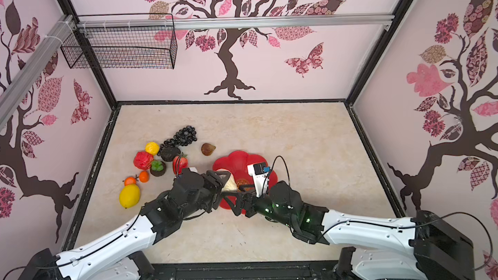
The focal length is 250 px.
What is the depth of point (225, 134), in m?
1.12
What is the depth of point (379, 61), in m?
1.06
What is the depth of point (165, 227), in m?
0.56
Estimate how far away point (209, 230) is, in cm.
85.3
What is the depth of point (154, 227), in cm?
54.7
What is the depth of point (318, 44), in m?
1.07
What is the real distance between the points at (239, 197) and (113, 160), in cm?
61.0
